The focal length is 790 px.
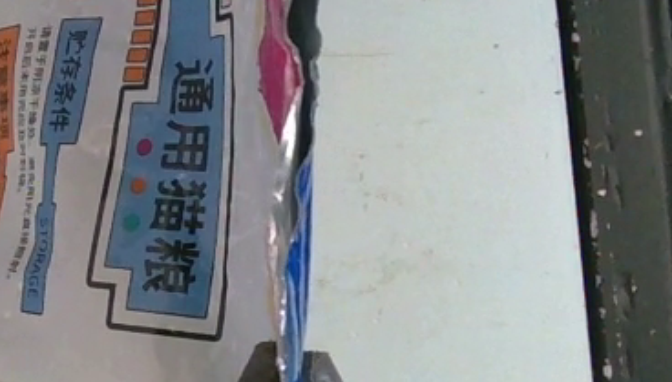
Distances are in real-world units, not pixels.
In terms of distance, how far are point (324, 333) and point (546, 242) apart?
12.9 cm

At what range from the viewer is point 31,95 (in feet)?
0.623

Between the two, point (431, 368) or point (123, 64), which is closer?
point (123, 64)

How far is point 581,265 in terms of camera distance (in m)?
0.424

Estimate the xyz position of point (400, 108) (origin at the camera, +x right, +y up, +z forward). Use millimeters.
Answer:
(33, 42, 417)

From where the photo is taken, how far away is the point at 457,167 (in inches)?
16.47

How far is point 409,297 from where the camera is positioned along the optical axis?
0.407 m

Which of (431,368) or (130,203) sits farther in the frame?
(431,368)

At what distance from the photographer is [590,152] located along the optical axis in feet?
1.406

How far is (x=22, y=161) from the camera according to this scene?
7.46 inches

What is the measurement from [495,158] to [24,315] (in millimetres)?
294

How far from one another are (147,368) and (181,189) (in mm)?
38

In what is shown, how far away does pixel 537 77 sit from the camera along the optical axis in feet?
1.411

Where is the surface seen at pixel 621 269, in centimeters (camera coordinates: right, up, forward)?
(15.3, -4.3, 42.5)

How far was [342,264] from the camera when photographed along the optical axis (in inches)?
15.89

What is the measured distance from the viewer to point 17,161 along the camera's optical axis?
0.191 m

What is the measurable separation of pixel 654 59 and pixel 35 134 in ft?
1.164

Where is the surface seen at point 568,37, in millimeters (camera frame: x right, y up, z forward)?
(124, 81, 434)

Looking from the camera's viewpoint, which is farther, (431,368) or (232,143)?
(431,368)

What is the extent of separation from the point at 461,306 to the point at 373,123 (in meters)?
0.106

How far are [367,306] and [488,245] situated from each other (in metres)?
0.072
